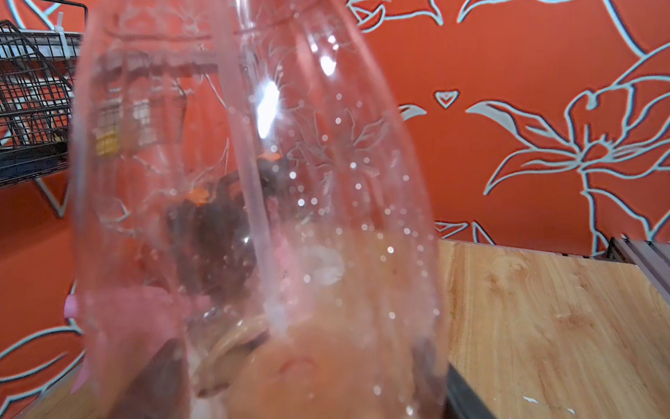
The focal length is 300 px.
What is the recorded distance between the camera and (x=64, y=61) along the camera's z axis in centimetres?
33.0

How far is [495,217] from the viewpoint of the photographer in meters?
0.674

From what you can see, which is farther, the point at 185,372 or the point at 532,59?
the point at 532,59

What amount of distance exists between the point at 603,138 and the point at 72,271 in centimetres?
87.1

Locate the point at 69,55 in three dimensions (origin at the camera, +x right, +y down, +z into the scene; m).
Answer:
(-0.333, -0.180, 0.330)

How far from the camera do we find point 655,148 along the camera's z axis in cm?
54.1

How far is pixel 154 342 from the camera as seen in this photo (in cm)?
14.2

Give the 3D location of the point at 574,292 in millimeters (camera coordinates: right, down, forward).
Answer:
(346, 110, 490)

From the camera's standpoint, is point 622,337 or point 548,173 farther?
point 548,173

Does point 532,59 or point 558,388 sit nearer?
point 558,388

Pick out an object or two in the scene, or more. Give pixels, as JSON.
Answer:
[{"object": "bottle", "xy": [335, 155]}]

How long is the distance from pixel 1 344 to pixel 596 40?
3.048ft

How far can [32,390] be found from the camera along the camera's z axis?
0.371 metres

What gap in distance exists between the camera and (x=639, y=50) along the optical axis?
1.628 feet

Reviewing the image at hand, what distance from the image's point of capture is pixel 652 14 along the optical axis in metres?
0.474

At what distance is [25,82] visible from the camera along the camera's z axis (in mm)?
303

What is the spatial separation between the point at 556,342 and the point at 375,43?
1.789ft

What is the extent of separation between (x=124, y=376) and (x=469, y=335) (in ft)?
1.276
